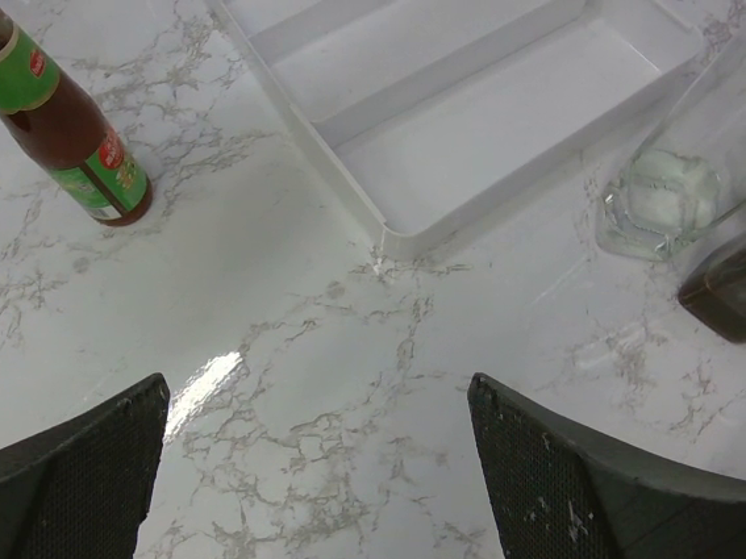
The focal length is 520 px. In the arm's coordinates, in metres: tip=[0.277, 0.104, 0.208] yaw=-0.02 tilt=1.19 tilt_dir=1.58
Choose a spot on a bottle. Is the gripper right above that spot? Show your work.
Bottle: at (57, 124)
Spot straight below the gripper: (339, 446)
Offset right in the image ≈ -0.154 m
Offset up in the image ≈ 0.170 m
Image right, in the arm's axes = (cos(yaw), sin(yaw)) = (cos(-0.02), sin(-0.02)) = (1.000, -0.020)
Image up, in the arm's axes = (-sin(yaw), cos(yaw)) = (0.020, 1.000)
Move = offset right · image right + offset up · image up = -0.154 · (1.000, -0.020) + 0.170 · (0.020, 1.000) = (-0.151, 0.173) m
New position = tip + move = (0.277, 0.104) + (-0.151, 0.173) = (0.126, 0.277) m
Distance to move = √((-0.151)² + 0.173²) = 0.230 m
Lined up (within 0.02 m)? 0.230 ≥ 0.02, so no
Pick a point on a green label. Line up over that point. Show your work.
Green label: at (23, 72)
Spot straight below the gripper: (339, 446)
Offset right in the image ≈ -0.155 m
Offset up in the image ≈ 0.175 m
Image right, in the arm's axes = (cos(yaw), sin(yaw)) = (cos(-0.02), sin(-0.02)) = (1.000, -0.020)
Image up, in the arm's axes = (-sin(yaw), cos(yaw)) = (0.020, 1.000)
Move = offset right · image right + offset up · image up = -0.155 · (1.000, -0.020) + 0.175 · (0.020, 1.000) = (-0.151, 0.178) m
New position = tip + move = (0.277, 0.104) + (-0.151, 0.178) = (0.126, 0.282) m
Distance to move = √((-0.151)² + 0.178²) = 0.233 m
Lined up before the move (within 0.02 m)? 0.233 ≥ 0.02, so no
